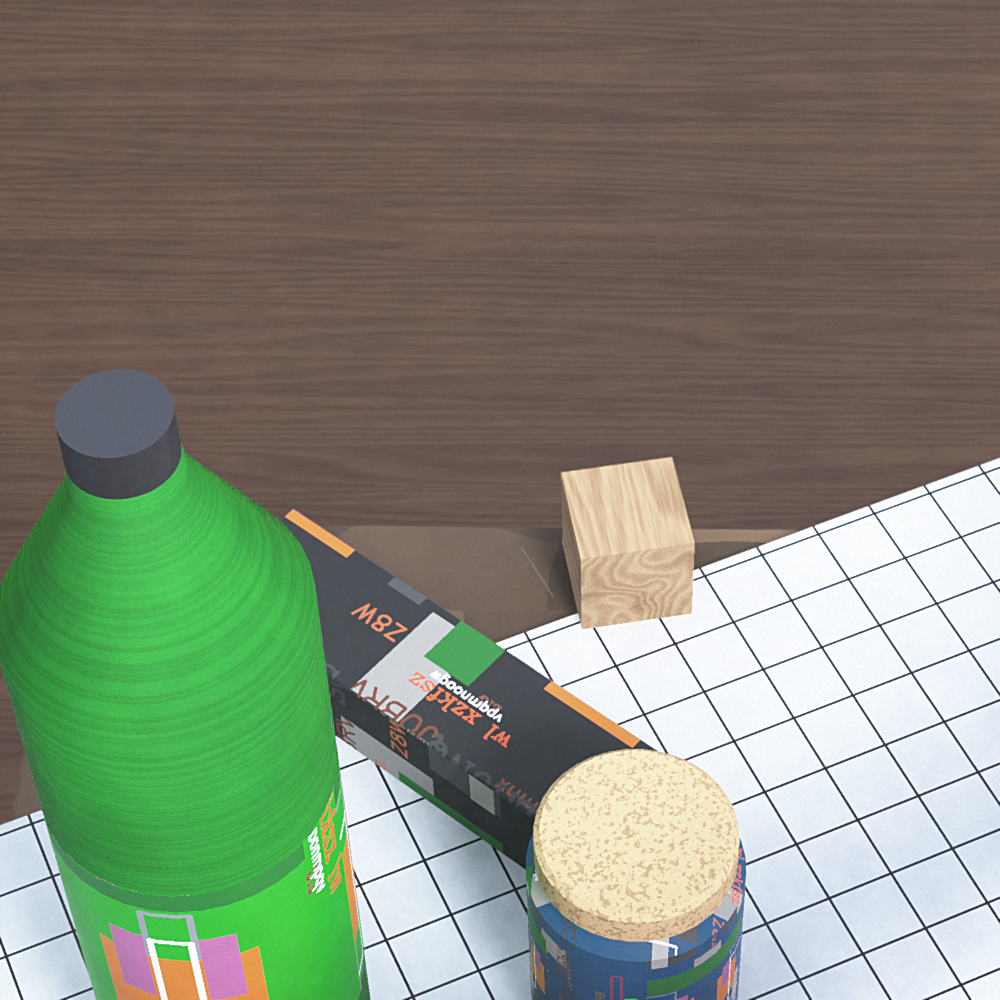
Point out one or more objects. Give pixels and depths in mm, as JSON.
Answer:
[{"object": "bottle", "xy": [179, 719], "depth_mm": 715}]

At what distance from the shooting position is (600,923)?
0.83 m

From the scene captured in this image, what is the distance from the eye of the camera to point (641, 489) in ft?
3.33

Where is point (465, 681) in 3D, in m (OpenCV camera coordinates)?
(-0.012, 0.064, 0.965)

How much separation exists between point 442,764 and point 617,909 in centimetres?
14.0

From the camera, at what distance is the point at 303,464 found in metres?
2.23

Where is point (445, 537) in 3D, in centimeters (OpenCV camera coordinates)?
(-2.1, 1.5, 106.1)

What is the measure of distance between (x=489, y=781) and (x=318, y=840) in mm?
151

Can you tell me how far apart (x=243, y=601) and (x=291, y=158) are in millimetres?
1785

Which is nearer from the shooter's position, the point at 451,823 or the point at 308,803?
the point at 308,803

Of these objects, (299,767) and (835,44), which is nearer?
(299,767)

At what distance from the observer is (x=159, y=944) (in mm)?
796

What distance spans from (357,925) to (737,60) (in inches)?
69.79

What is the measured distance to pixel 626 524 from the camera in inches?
39.53

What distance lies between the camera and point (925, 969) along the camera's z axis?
0.93 metres

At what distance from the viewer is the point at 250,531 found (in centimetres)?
72.3

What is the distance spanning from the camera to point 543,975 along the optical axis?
87.7 cm

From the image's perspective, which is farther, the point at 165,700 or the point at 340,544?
the point at 340,544
